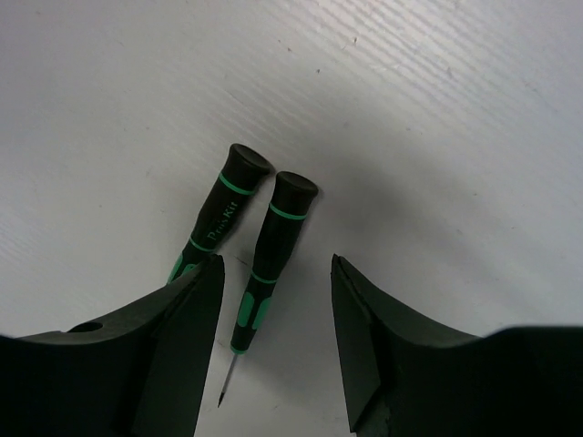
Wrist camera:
- Give me the range from the camera to the screwdriver at 294,191.
- 14.3 centimeters.
- am I lined up on the screwdriver at 294,191 to within 1.1 centimeters
- Nope.
